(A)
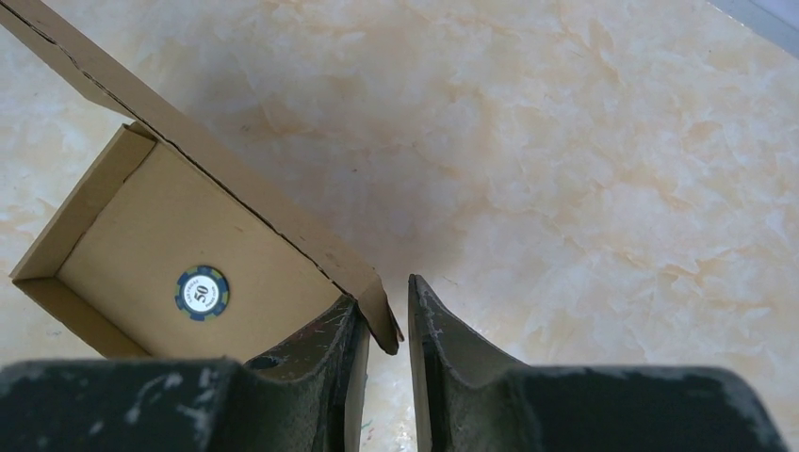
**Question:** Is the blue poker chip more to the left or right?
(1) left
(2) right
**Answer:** (1)

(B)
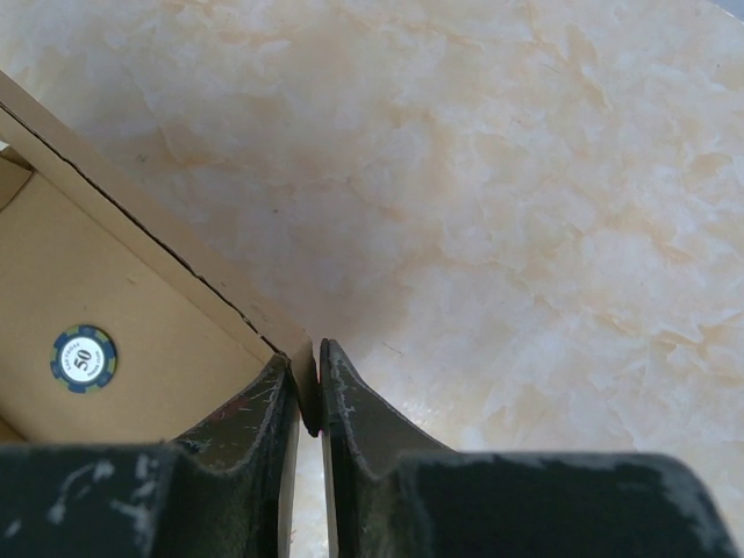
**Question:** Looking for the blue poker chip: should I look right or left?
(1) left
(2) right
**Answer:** (1)

